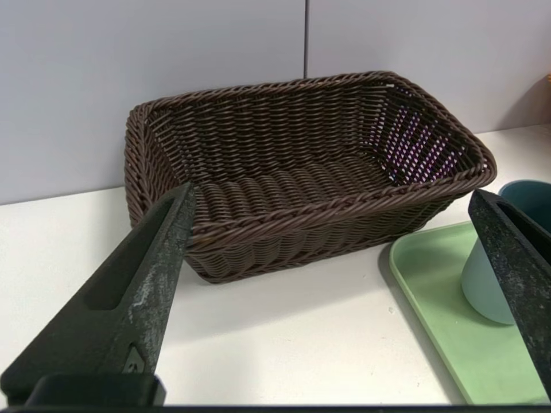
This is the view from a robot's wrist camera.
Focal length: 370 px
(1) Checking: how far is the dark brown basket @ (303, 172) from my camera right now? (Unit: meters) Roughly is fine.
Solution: roughly 0.43 m
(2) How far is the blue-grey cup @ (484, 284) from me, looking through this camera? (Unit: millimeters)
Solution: roughly 277 mm
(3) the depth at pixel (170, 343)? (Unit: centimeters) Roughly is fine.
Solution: roughly 30 cm
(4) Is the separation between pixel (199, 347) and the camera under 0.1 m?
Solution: no
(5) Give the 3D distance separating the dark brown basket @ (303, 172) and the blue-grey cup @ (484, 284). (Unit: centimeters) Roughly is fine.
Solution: roughly 23 cm
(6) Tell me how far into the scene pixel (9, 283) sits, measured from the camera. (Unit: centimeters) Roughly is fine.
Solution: roughly 35 cm
